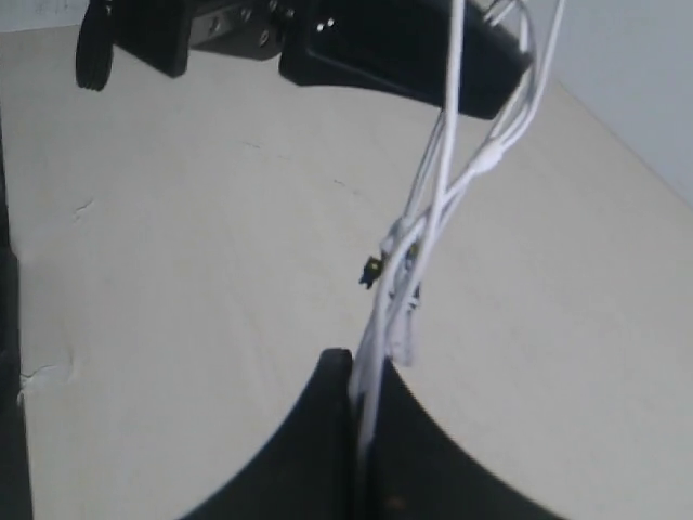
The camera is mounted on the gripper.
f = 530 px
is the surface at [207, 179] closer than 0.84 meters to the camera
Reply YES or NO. YES
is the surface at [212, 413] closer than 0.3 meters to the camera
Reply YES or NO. NO
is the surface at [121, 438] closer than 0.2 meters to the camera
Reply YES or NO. NO
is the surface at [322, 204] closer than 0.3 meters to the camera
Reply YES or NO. NO
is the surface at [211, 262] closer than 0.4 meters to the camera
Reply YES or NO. NO
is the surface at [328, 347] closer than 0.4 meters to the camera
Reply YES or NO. NO
